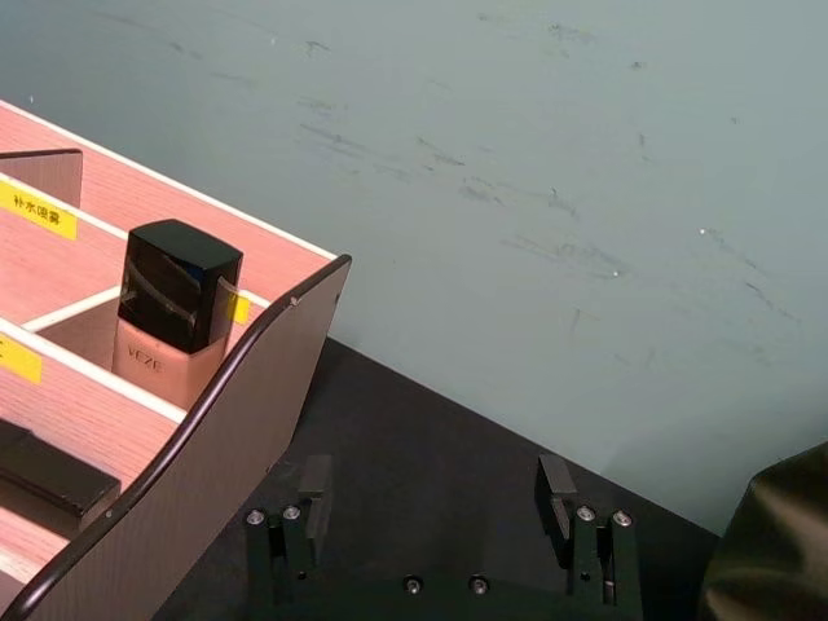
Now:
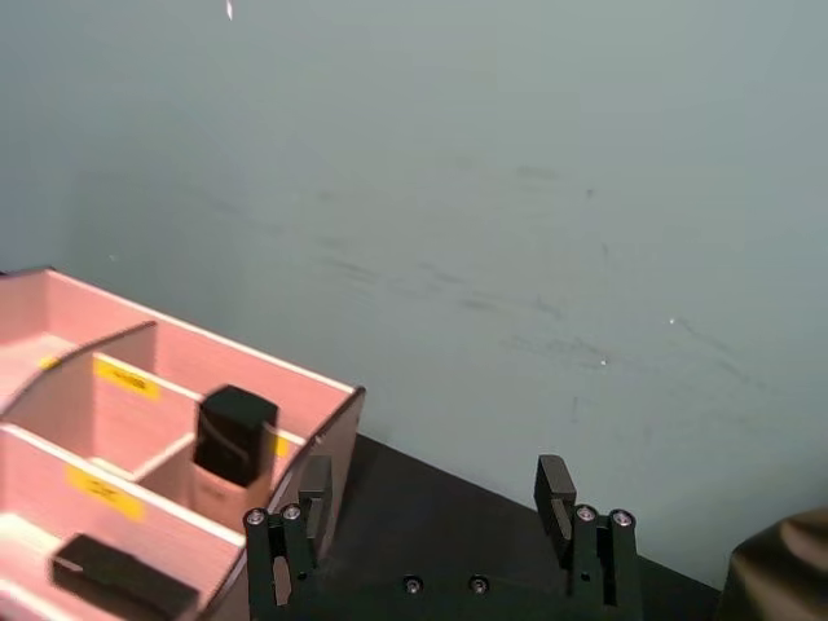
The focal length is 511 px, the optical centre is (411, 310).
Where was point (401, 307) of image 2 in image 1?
[389, 189]
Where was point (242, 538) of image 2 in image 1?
[182, 414]
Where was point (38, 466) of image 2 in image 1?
out of view
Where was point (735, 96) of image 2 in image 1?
out of view
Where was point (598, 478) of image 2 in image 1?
[586, 402]
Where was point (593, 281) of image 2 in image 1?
[620, 176]
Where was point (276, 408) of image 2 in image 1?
[238, 254]
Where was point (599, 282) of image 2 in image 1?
[627, 178]
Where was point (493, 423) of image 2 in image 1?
[479, 334]
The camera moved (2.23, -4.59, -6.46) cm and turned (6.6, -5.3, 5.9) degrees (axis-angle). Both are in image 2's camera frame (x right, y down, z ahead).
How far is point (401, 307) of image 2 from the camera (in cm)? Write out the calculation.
Match in image 1: (389, 189)
Lens distortion: small
Corrected for the turn = (389, 189) rotated by (-6.6, 5.3, -5.9) degrees = (427, 250)
Disparity in y = 250 - 307 = -57 px
Pixels from centre = 250 - 310 = -60 px
Depth = (focal length · move down - pixels from centre · move ahead) / disparity = (511 · (-4.59) - (-60) · (-6.46)) / (-57) = (-2345.49 - 387.6) / (-57) = -2733.09 / (-57) = 47.9 cm
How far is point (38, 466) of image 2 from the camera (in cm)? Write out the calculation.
Match in image 1: out of view, so can't triangulate
Estimated depth ≈ 27.4 cm
